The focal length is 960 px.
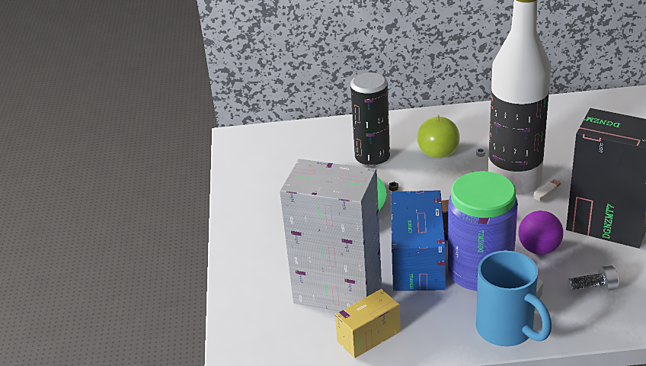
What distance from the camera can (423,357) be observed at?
1.119 metres

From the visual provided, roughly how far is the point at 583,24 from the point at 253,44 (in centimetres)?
58.2

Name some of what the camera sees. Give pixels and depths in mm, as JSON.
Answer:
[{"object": "can", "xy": [370, 119], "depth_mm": 1374}, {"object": "ball", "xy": [541, 232], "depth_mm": 1211}, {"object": "box", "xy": [417, 241], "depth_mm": 1175}]

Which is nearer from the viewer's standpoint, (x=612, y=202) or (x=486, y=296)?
(x=486, y=296)

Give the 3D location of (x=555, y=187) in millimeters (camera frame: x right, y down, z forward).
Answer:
(326, 6, 1346)

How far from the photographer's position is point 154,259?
242.9 cm

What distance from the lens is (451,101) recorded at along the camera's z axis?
177.3cm

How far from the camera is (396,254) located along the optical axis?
3.852 feet

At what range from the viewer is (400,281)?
1.201 m

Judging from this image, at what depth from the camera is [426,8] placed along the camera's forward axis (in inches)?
65.22

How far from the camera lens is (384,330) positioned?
1.133 meters

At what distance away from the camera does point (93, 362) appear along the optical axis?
85.01 inches

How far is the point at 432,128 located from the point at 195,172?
141.7 cm

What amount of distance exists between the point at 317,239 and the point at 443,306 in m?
0.187

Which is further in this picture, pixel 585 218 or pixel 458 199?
pixel 585 218

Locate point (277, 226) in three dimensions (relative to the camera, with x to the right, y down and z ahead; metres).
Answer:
(-0.063, 0.060, 1.332)

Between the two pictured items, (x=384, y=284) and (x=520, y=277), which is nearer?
(x=520, y=277)

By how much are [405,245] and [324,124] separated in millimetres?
406
